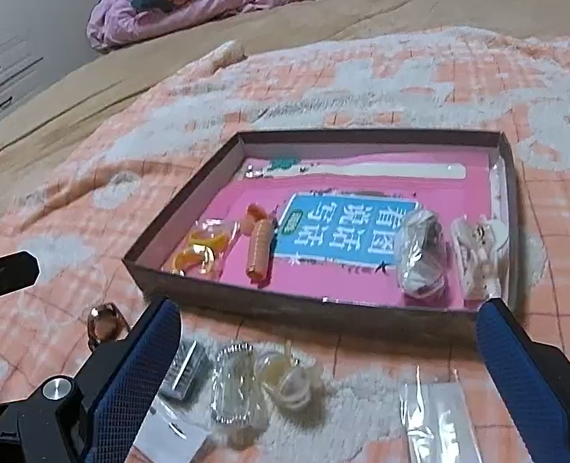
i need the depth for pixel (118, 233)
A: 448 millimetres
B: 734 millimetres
A
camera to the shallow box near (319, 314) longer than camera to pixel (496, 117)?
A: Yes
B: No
B
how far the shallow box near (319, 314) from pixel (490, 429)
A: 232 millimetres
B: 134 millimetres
B
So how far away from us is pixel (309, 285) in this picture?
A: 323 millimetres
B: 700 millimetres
A
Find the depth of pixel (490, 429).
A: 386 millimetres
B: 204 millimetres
B
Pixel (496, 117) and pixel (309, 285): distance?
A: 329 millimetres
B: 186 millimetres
A
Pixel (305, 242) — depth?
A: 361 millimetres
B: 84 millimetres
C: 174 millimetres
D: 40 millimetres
A
